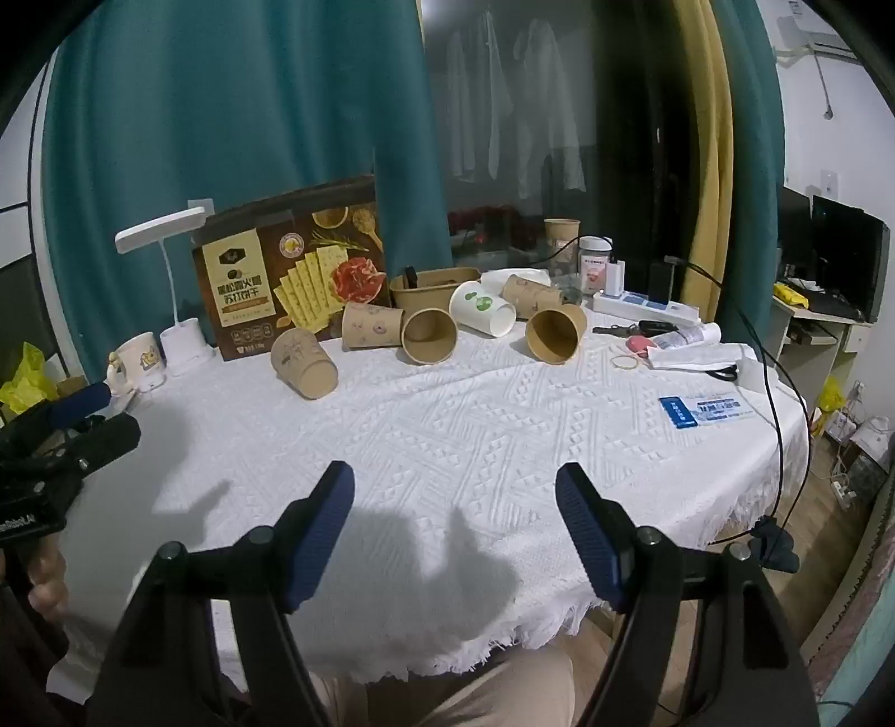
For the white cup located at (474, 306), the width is 6.0cm.
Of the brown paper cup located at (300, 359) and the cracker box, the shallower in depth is the brown paper cup.
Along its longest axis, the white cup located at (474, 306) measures 10.2cm.
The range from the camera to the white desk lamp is 51.5cm.
